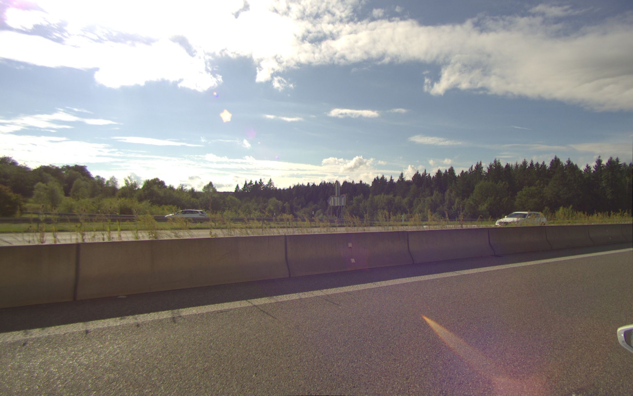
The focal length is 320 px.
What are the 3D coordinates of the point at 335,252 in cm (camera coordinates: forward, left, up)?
(740, -39, -115)

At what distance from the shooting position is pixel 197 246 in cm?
588

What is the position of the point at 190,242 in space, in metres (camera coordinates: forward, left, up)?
(5.83, 2.31, -0.72)

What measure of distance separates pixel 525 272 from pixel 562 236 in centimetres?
741

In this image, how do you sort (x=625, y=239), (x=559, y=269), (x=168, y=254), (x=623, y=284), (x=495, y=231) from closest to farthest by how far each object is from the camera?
(x=168, y=254) < (x=623, y=284) < (x=559, y=269) < (x=495, y=231) < (x=625, y=239)

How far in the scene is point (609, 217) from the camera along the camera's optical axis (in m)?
16.0

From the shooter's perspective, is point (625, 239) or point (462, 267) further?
point (625, 239)

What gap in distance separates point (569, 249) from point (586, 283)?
5703 millimetres

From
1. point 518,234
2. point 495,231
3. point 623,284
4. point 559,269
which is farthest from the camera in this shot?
point 518,234

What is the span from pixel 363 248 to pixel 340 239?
2.22 feet

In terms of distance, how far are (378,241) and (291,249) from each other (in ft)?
7.77

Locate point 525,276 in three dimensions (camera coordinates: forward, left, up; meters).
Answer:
(6.86, -4.36, -1.54)

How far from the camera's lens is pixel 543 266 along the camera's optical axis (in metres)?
8.03

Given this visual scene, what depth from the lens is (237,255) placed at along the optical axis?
6220 mm

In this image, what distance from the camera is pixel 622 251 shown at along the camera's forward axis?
10.8 m

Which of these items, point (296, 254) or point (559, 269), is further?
point (559, 269)

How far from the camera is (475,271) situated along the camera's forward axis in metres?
7.35

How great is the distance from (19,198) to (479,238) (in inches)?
1508

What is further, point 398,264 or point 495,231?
point 495,231

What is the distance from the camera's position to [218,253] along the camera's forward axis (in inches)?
238

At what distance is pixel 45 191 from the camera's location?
75.2 metres

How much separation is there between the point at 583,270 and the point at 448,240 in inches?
120

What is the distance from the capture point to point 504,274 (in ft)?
23.0
